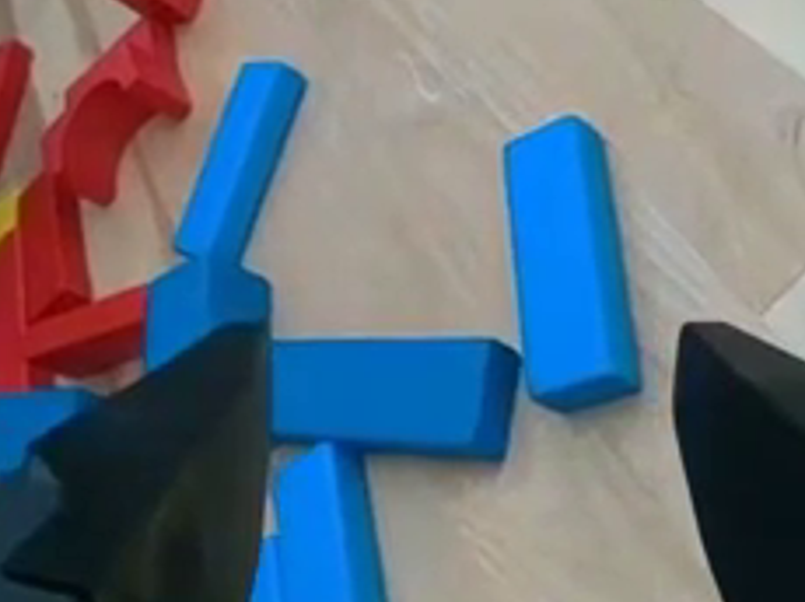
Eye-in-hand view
**Question:** If you numbered the long red block at pixel (85, 337) and the blue block at pixel (568, 267) from right to left, which would get number 1: the blue block at pixel (568, 267) or the long red block at pixel (85, 337)?
**Answer:** the blue block

**Question:** To move the blue block at pixel (568, 267) toward the frame edge it is already nearest, should the wrist yaw right or left?
**Answer:** left

**Question:** Does a leftward nudge carry the long red block at pixel (85, 337) toward the centre or away from the centre of the image?
**Answer:** away from the centre

